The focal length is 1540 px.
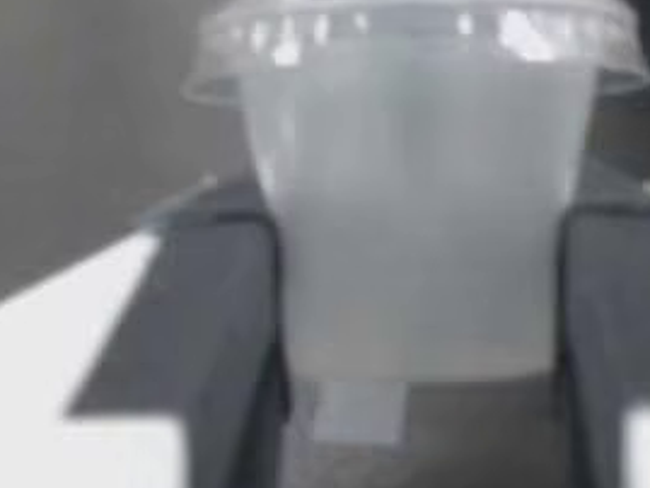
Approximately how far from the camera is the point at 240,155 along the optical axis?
0.413 metres

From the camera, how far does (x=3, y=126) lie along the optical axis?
430mm

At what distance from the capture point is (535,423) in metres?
0.325

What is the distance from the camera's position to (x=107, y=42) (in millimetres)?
468

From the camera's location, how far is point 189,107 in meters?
0.435

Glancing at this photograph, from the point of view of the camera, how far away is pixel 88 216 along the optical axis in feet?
1.287

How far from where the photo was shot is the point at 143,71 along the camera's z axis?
1.484ft

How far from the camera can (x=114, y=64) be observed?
1.499 feet

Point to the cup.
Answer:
(419, 213)
